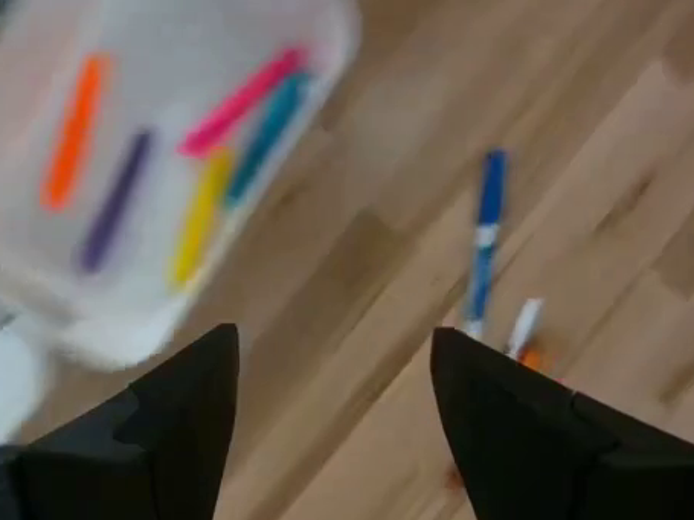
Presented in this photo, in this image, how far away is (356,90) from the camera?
0.29 m

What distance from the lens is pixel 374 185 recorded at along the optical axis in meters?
0.30

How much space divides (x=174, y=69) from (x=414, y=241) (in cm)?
17.4

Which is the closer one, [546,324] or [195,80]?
[195,80]

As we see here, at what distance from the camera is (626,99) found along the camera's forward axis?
13.03 inches

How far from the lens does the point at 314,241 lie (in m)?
0.30

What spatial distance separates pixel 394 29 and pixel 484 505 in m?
0.28

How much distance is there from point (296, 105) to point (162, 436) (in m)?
0.26

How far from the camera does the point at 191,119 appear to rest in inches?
10.89

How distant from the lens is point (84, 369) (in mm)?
283

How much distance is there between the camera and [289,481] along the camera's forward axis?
1.048 feet

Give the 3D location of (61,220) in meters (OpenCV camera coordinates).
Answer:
(-0.164, -0.023, 0.269)

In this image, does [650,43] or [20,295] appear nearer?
[20,295]

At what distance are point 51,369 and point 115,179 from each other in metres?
0.12

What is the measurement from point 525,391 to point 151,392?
56mm

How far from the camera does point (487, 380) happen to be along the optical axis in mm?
84

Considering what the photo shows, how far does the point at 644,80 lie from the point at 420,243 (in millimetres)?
177

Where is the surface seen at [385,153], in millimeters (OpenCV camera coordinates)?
(22, -65, 304)

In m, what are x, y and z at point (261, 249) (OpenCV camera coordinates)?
(-0.052, -0.006, 0.296)

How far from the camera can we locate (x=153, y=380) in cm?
7.3

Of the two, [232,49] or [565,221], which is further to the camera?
[565,221]
